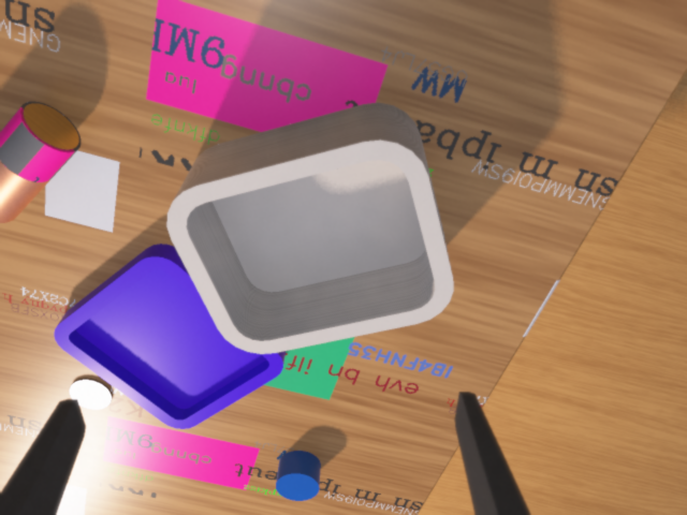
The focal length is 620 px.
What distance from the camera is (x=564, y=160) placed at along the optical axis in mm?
265

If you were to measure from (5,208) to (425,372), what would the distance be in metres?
0.22

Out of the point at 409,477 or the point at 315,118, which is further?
the point at 409,477

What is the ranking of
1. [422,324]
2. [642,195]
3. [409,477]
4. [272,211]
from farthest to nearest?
[642,195]
[409,477]
[422,324]
[272,211]

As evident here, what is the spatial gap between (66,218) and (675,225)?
102.0 centimetres

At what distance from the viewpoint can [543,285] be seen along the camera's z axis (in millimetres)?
302

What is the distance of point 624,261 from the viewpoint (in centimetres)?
108.1

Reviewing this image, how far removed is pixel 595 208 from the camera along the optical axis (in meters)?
0.28

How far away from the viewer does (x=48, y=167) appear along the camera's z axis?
250mm

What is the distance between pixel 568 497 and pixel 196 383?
1356 millimetres

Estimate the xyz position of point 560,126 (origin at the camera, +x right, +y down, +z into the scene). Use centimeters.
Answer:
(9.0, -5.5, 25.7)

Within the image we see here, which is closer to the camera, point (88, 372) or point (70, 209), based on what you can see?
point (70, 209)

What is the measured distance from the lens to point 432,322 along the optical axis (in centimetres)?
31.7

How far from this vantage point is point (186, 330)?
32.1cm

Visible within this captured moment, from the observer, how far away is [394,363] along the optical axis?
1.092ft

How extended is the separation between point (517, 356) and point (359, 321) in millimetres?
1016

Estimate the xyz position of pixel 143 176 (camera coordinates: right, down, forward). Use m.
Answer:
(-0.089, -0.036, 0.275)

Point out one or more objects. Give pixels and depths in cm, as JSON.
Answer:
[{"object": "battery", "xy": [32, 155], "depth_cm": 24.3}, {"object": "coin", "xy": [91, 393], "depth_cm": 35.0}, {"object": "cap", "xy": [298, 475], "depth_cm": 36.1}, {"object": "tray", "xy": [315, 231], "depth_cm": 28.5}]
